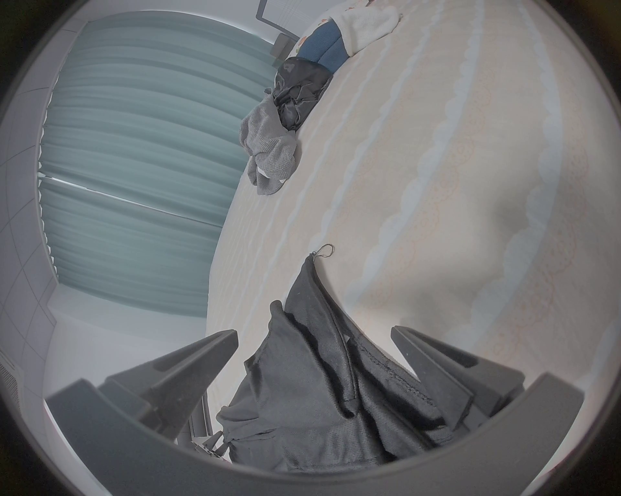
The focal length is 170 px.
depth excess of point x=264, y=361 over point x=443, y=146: 10.9cm
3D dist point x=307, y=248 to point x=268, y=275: 10.5cm
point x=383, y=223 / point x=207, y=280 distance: 221.8cm
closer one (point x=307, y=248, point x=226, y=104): point x=307, y=248
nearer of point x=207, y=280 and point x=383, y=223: point x=383, y=223
